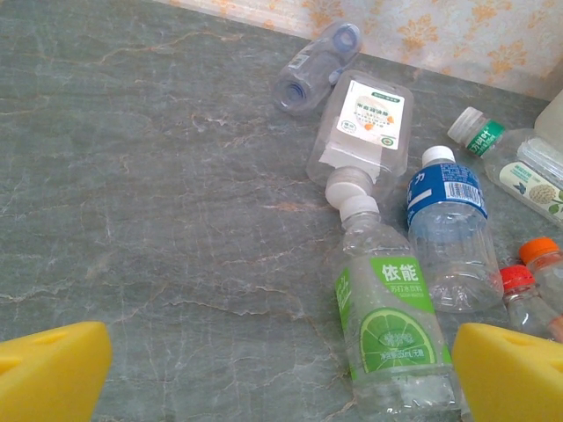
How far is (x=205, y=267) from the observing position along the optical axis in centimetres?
27.3

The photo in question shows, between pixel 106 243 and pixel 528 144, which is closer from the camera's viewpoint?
pixel 106 243

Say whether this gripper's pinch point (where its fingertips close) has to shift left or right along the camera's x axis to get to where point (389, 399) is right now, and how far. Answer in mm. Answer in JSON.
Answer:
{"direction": "right", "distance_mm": 64}

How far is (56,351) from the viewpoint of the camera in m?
0.073

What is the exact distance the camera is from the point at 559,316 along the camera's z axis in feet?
0.846

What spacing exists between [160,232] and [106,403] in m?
0.124

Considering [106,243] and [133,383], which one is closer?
[133,383]

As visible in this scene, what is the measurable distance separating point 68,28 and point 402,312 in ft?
1.562

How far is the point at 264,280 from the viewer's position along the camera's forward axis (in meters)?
0.276

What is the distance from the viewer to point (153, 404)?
8.45 inches

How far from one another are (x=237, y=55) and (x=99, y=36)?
0.166m

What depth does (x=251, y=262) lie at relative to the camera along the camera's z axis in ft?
0.927

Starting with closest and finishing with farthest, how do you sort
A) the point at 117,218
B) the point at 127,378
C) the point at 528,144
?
the point at 127,378, the point at 117,218, the point at 528,144

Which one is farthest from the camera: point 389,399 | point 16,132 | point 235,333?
point 16,132

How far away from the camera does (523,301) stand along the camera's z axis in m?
0.271

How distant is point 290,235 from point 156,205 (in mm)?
119

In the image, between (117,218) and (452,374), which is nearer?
(452,374)

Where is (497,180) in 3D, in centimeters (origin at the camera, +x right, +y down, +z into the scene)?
(24.7, -3.5, 38.5)

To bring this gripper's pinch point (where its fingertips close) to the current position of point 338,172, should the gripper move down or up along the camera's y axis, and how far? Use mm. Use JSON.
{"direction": "up", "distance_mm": 69}

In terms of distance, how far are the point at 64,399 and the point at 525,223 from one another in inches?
16.99

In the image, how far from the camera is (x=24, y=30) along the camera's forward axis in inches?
15.51

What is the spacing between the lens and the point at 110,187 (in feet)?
0.976

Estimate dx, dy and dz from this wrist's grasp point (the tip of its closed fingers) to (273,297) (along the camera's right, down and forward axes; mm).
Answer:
(-4, 32, 176)

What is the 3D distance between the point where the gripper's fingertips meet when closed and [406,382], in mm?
144

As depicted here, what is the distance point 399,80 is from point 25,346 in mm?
517

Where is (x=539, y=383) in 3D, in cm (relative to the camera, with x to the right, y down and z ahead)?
(5.0, 3.3, 6.6)

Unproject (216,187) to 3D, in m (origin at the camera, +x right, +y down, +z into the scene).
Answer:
(-0.056, -0.022, 0.319)
